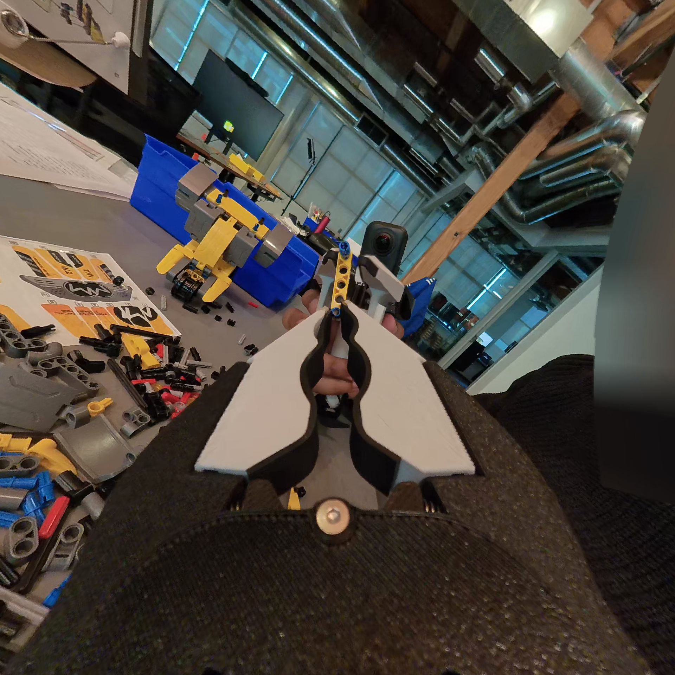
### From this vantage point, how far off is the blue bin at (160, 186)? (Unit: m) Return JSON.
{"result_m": 0.421}

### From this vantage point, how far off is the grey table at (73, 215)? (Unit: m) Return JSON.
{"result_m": 0.315}

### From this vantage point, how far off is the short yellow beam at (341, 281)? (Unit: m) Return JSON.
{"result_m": 0.148}

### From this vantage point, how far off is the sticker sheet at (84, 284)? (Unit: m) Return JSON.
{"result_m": 0.244}

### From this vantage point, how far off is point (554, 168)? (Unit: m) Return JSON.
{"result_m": 2.615}

